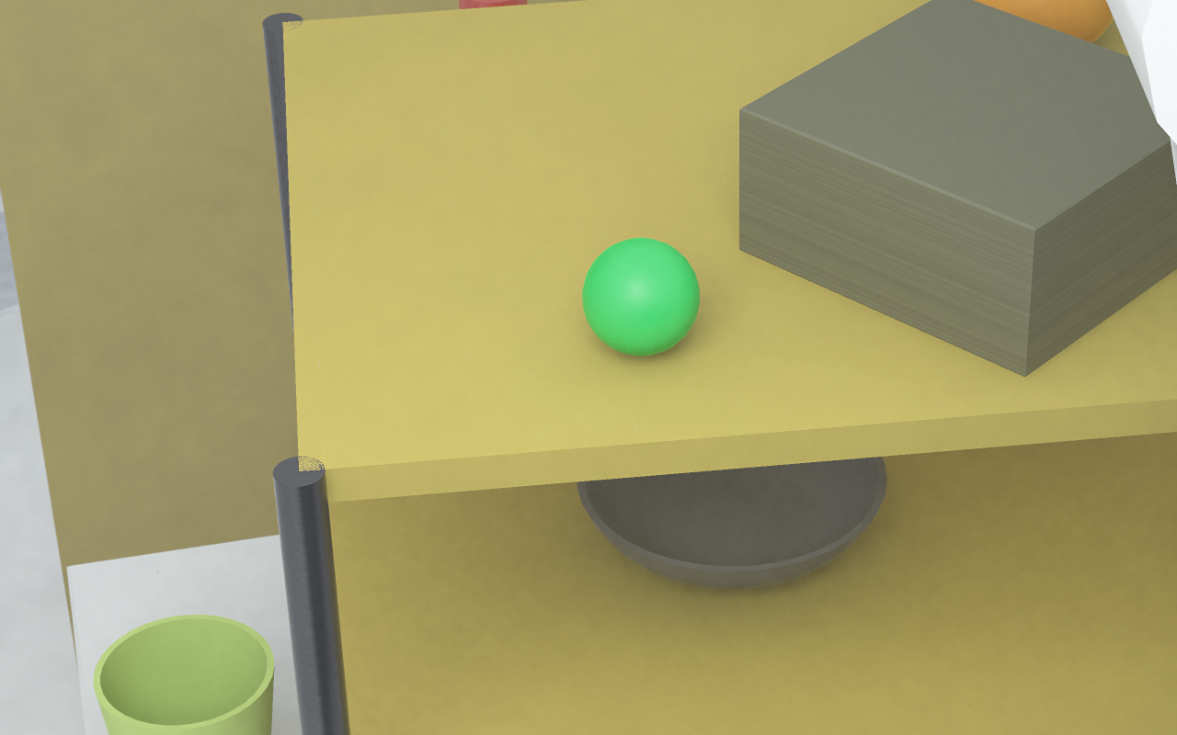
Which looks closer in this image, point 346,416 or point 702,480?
point 346,416

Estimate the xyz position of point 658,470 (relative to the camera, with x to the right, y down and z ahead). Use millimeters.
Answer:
(23, 34, 973)

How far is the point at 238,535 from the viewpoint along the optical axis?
178.8 centimetres

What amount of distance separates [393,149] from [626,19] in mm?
136

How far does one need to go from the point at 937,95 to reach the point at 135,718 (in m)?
0.474

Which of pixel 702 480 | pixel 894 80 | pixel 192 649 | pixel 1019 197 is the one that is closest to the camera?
pixel 1019 197

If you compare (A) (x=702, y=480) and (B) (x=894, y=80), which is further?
(A) (x=702, y=480)

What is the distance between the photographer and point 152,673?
128.6cm

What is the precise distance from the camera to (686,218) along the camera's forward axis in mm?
1083

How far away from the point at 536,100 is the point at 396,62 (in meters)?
0.066

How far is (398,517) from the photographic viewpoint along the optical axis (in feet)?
3.950

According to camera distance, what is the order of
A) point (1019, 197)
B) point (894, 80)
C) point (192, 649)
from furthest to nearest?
point (192, 649) → point (894, 80) → point (1019, 197)

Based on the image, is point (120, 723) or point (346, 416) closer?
point (346, 416)

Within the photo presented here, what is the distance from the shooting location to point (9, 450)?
2661mm

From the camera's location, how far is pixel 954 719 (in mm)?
1091

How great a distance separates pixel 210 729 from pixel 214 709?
0.077m

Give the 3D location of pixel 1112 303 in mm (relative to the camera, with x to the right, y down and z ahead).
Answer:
(179, -22, 1017)

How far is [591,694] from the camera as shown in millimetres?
1109

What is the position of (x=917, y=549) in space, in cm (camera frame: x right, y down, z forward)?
(13.0, 7.2, 117.6)

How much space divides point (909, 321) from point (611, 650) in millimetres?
196

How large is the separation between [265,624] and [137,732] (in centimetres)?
20.4

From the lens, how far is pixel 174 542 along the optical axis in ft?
5.844

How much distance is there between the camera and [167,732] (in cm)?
122.1
